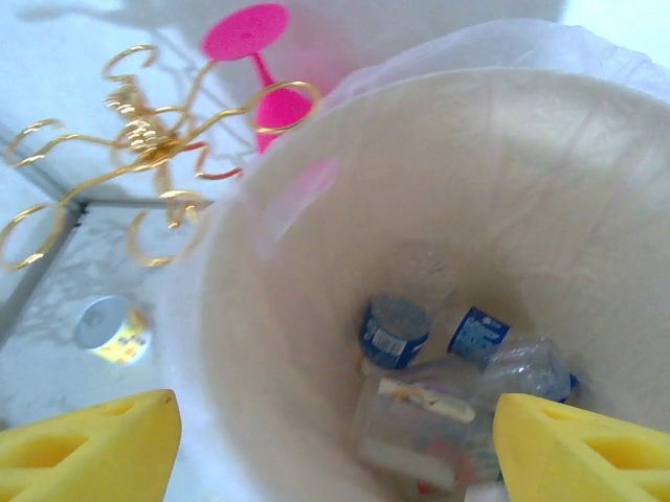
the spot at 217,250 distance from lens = 22.3cm
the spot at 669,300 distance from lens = 24.0cm
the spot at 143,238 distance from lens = 67.7cm
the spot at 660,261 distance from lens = 23.2cm
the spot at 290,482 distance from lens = 16.6cm
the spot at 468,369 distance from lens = 37.3cm
